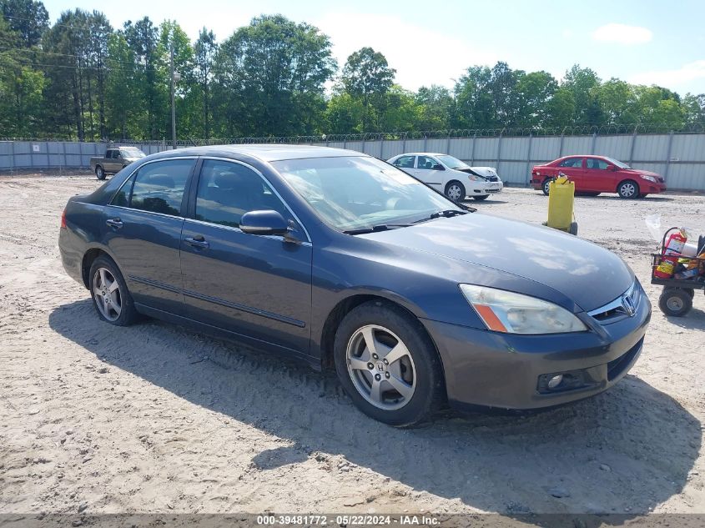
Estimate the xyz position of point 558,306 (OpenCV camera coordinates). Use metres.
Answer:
(1.09, 0.22, 2.92)

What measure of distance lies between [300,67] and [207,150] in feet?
213

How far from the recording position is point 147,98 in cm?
6662

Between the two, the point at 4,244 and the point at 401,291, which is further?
the point at 4,244

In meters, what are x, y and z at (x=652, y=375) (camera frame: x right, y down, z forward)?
(2.20, 0.82, 4.06)

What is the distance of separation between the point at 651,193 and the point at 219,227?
19086mm

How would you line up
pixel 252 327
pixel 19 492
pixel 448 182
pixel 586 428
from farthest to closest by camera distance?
1. pixel 448 182
2. pixel 252 327
3. pixel 586 428
4. pixel 19 492

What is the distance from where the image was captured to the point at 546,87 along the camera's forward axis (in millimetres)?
68188

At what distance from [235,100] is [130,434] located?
65.9 metres

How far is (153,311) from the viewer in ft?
15.6

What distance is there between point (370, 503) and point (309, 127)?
65943mm

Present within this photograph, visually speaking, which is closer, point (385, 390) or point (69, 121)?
point (385, 390)

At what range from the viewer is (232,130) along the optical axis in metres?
66.8

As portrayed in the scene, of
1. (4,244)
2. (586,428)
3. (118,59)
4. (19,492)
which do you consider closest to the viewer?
(19,492)

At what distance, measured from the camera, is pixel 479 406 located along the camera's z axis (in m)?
2.96

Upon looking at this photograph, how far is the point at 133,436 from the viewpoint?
327cm

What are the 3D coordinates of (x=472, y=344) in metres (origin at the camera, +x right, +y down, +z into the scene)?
(0.63, 0.42, 2.89)

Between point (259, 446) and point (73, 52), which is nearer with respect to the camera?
point (259, 446)

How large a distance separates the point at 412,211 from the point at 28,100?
230 feet

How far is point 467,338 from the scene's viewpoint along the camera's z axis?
2.90m

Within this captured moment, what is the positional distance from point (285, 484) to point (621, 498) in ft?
5.35

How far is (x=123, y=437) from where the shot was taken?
3.26 metres

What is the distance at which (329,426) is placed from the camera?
11.0ft
